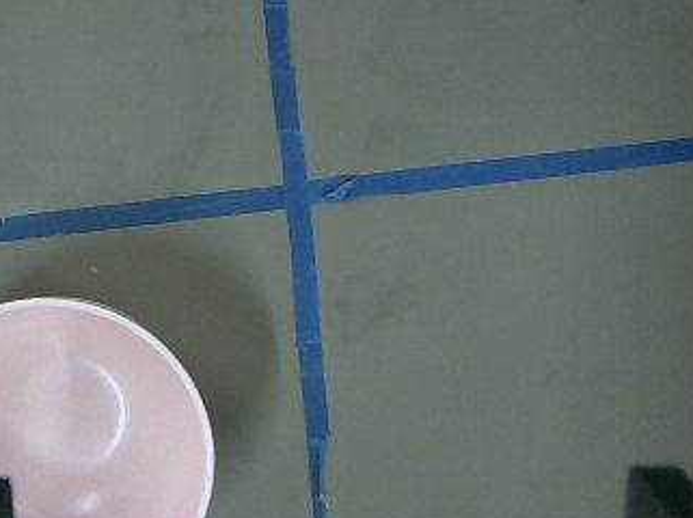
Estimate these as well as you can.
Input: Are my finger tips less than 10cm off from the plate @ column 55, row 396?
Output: No
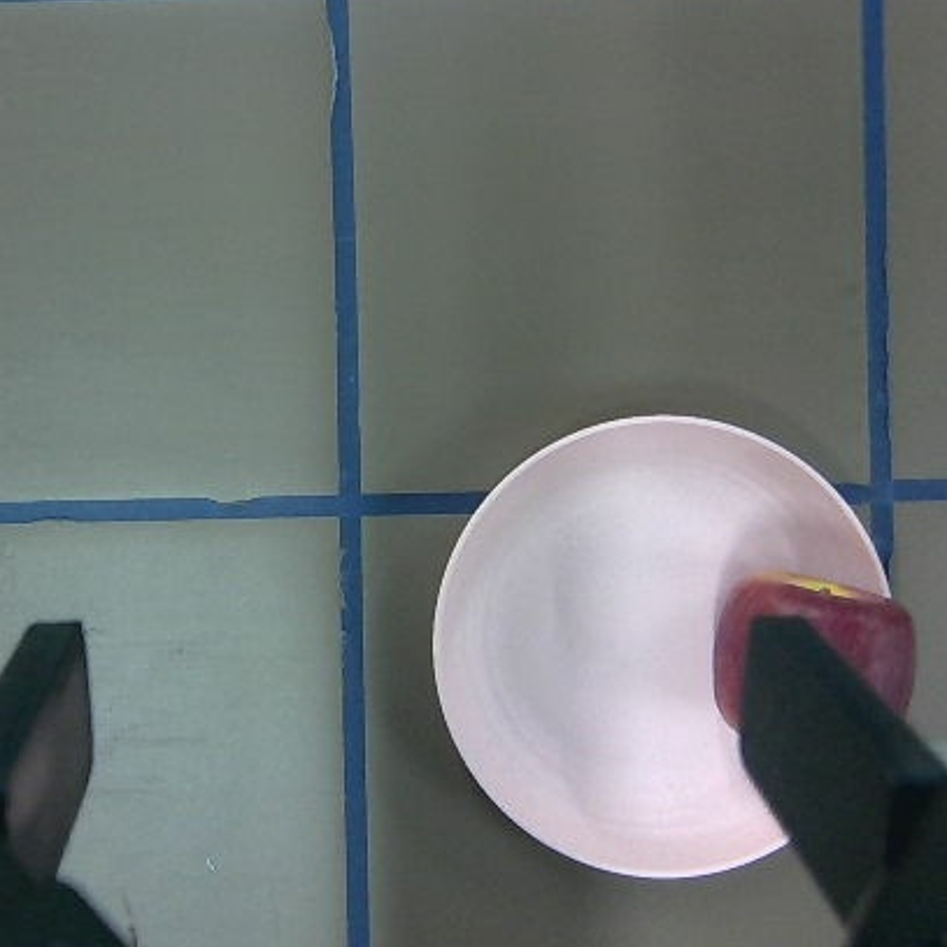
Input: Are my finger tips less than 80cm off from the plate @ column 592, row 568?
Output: Yes
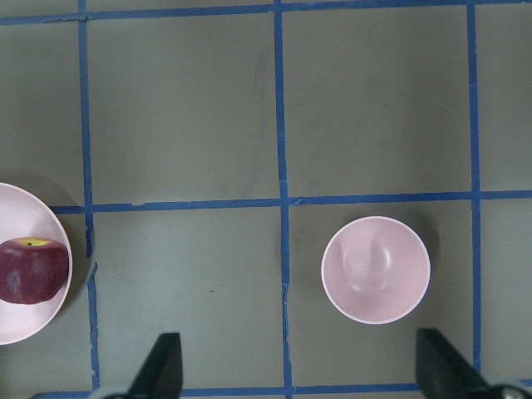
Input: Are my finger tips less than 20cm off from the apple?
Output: No
